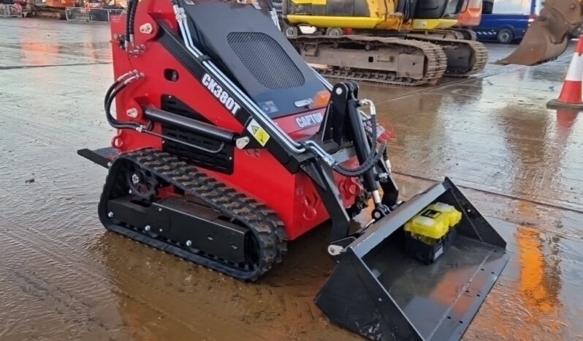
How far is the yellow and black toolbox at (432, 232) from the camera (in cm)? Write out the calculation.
Edge pixels: (444, 203), (416, 259)
True size ≈ 33.2 cm
Apparent size = √((444 − 416)² + (259 − 203)²) = 63 px
Focal length ≈ 540 px
Distance from the camera = focal length × true size ÷ apparent size = 540 × 33.2 ÷ 63 = 284.6 cm
